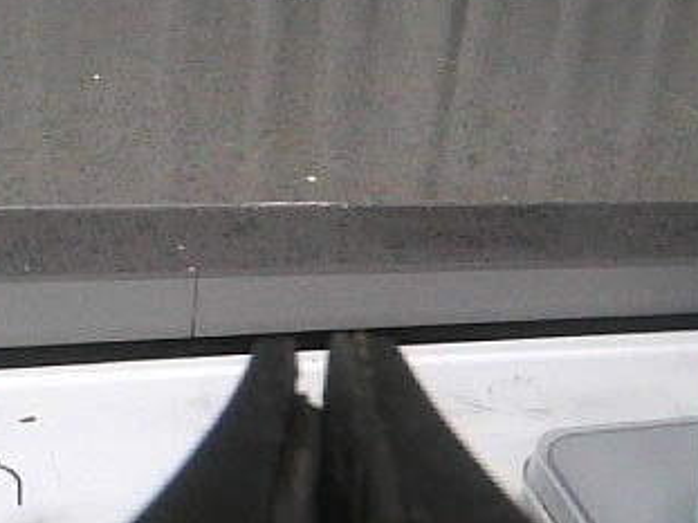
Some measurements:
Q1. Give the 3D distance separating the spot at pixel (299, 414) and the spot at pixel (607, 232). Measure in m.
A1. 0.561 metres

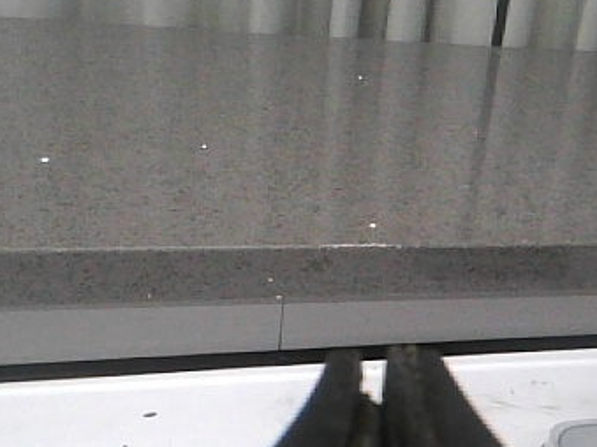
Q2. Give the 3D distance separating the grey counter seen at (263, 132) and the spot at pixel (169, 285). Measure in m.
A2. 0.255 metres

